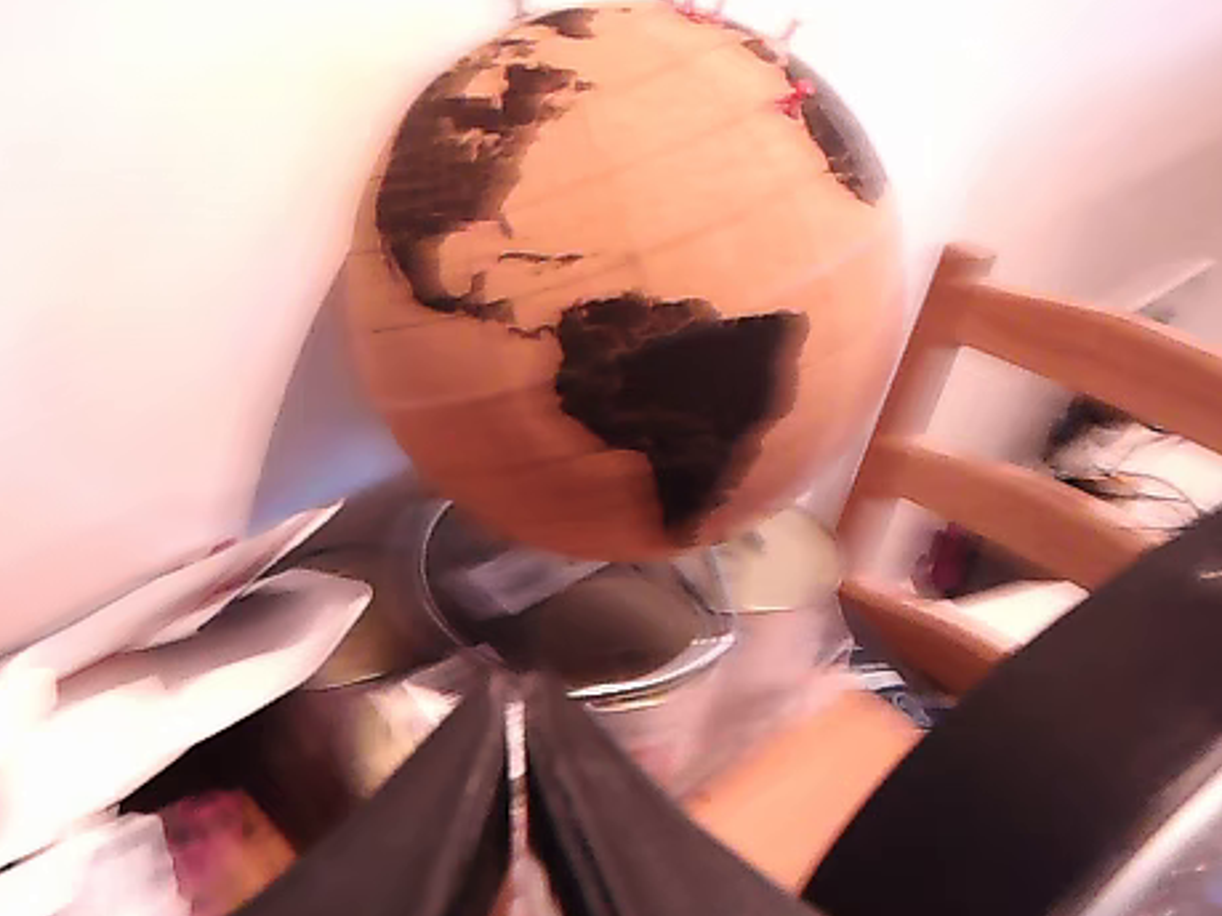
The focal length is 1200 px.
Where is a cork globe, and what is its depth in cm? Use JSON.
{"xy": [629, 272], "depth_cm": 43.5}
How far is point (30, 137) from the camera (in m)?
0.47
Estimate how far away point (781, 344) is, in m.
0.45
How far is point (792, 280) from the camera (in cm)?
44.3
